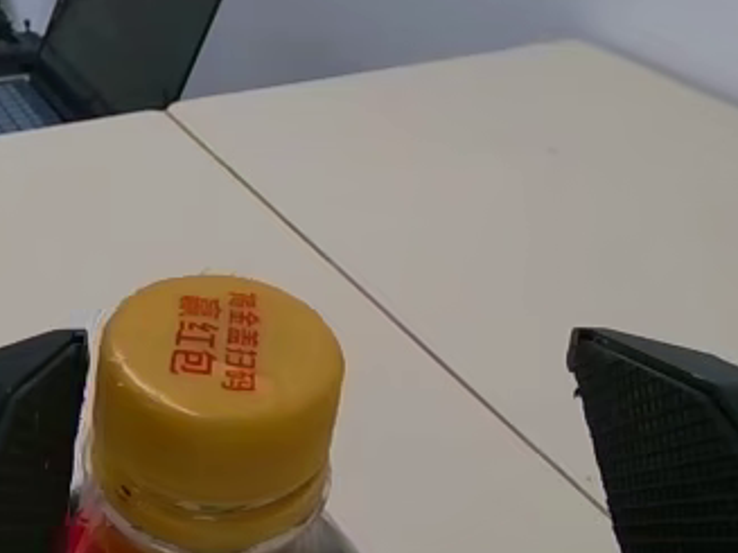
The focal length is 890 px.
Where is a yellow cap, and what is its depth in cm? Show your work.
Pixel: (217, 384)
Endpoints: (193, 551), (233, 279)
Size in the image = sqrt((233 - 193)**2 + (551 - 279)**2) = 275 px
Physical size ~ 3.0 cm
Distance = focal length * physical size / size in the image = 890 * 3.0 / 275 = 9.7 cm
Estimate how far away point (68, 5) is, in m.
0.988
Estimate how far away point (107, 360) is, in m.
0.086
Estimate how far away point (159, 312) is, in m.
0.098
